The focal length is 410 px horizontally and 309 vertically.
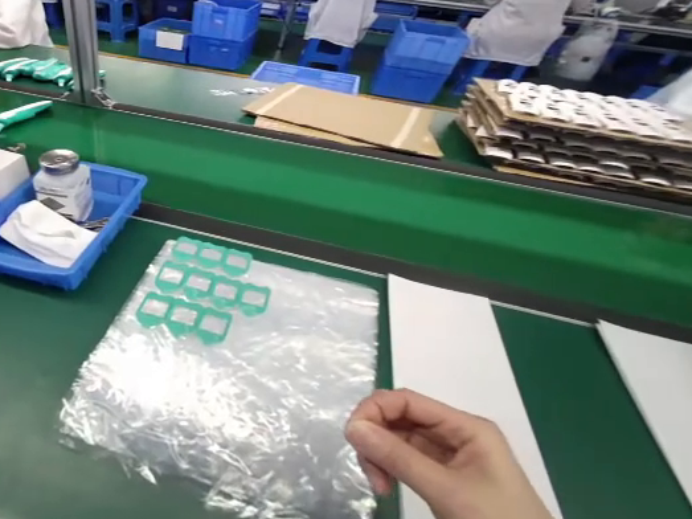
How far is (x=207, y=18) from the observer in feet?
7.433

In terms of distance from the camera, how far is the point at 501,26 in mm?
2774

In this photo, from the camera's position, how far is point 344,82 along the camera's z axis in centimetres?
162.3

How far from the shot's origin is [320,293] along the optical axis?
1.577 feet

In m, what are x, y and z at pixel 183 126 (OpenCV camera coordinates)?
(-0.303, -0.339, 0.731)

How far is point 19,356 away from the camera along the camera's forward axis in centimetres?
34.7

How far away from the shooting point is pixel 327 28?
107.56 inches

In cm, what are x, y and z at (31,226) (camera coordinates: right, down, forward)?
(-34.0, -3.3, 39.0)

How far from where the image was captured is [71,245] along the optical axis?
41.4 centimetres

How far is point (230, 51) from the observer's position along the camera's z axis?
2610 mm

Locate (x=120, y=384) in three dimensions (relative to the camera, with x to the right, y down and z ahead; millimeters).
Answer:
(-183, 140, 350)

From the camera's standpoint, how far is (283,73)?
1.583m
